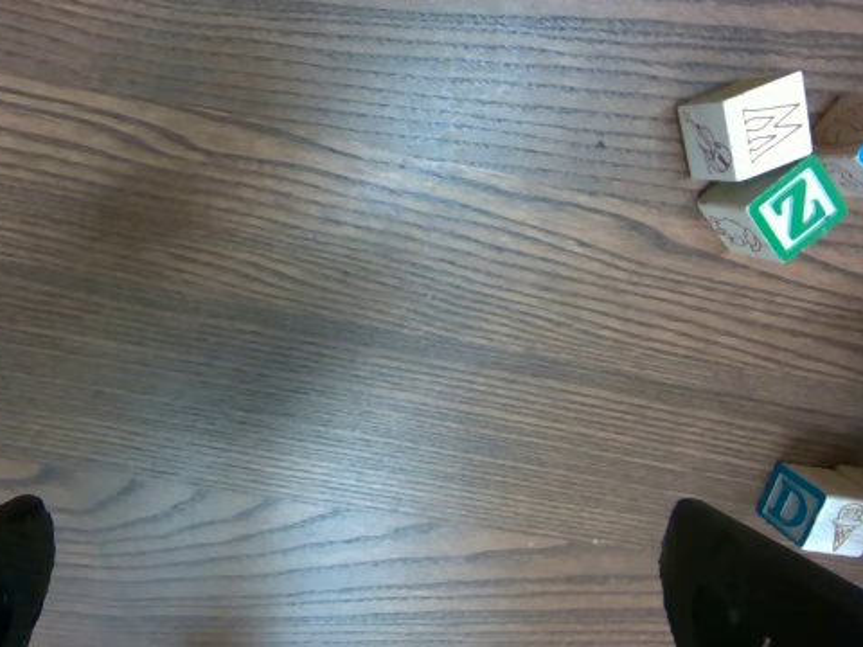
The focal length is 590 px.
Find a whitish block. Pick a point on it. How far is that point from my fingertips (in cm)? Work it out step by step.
Where the fingertips would meet: pixel (343, 532), depth ≈ 9.5 cm
Whitish block: pixel (745, 123), depth ≈ 20.6 cm
Forward = object depth − fingertip depth = 20.6 − 9.5 = 11.1 cm
Right of the fingertips ≈ 14.2 cm
Down from the fingertips ≈ -10.6 cm
Distance = √(forward² + right² + down²) = √(11.1² + 14.2² + (-10.6)²) = 20.9 cm
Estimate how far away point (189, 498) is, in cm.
27.0
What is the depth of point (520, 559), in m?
0.292
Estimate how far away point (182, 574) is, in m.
0.282
